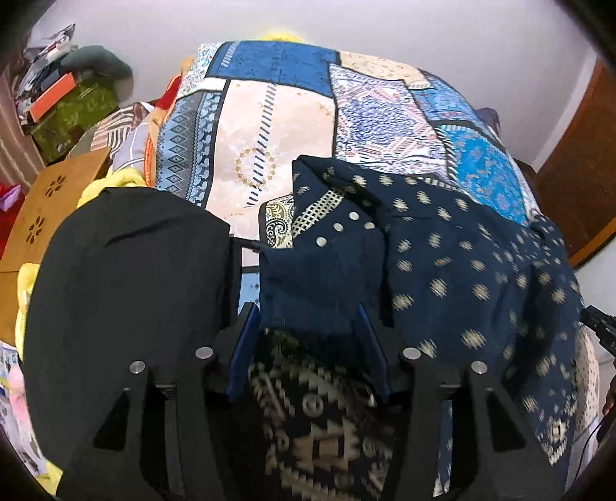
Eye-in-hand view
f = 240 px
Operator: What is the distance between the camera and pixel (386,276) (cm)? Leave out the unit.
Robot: 15.0
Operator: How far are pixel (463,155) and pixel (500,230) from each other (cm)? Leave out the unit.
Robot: 18.3
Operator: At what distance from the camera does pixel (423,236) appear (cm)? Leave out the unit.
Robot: 15.8
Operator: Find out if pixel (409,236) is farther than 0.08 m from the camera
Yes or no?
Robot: Yes
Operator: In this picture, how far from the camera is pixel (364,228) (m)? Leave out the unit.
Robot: 0.196
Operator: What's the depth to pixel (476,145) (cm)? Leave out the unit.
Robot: 29.3
